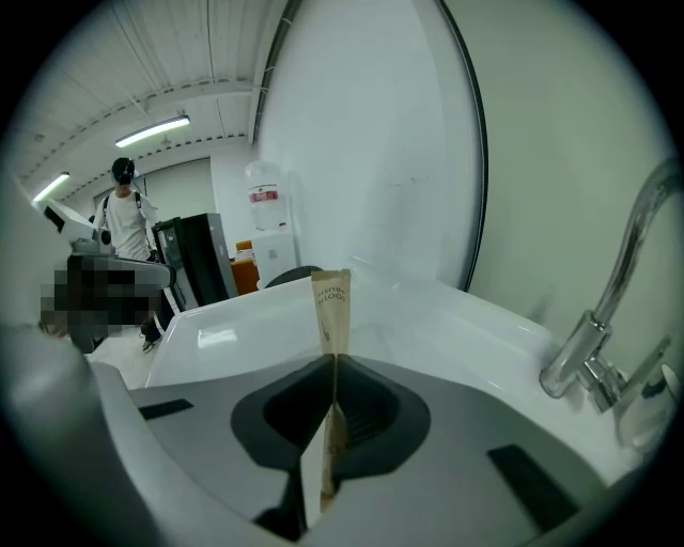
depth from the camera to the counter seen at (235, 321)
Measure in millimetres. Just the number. 281
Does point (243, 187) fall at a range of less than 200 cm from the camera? No
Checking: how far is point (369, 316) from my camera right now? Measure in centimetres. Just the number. 32
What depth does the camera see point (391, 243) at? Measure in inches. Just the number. 15
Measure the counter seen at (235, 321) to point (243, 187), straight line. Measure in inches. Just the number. 145
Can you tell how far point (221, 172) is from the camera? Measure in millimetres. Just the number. 2563
